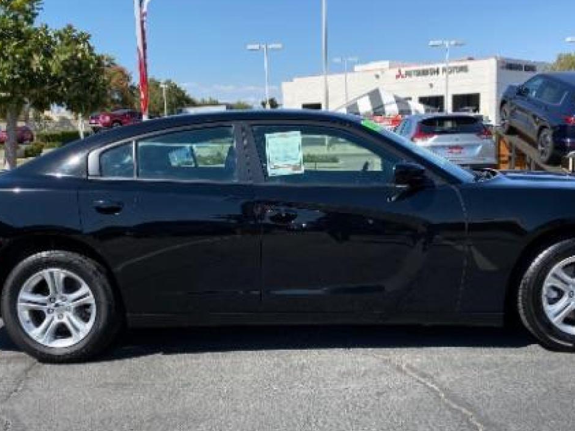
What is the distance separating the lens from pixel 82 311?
4.33m

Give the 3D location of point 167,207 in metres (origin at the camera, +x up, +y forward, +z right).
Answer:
(0.05, 4.17, -0.73)

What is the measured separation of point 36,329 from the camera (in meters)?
4.32

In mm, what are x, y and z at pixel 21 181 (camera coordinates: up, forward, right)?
(213, 4303, -1655)

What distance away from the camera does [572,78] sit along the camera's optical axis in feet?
37.4

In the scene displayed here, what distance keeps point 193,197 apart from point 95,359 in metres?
1.25

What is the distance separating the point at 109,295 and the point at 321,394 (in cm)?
149

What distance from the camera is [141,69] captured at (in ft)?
63.8

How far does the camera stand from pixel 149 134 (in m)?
4.38

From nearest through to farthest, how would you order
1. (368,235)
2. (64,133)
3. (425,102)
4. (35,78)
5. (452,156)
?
1. (368,235)
2. (452,156)
3. (35,78)
4. (64,133)
5. (425,102)

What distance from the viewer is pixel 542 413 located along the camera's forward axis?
11.1 feet

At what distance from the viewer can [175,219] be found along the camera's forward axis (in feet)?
13.6

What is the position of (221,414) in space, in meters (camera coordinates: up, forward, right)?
(-1.04, 3.53, -0.34)

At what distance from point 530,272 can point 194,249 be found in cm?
207

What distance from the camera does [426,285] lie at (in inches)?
162

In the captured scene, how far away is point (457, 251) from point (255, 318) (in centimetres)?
131

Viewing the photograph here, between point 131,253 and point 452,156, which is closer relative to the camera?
point 131,253

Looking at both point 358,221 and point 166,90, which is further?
point 166,90

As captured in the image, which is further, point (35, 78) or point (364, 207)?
point (35, 78)

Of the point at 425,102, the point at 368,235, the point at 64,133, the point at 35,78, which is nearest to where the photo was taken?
the point at 368,235

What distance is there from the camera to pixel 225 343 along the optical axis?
183 inches

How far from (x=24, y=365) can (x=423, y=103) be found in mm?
69308

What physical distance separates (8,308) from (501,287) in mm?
3079
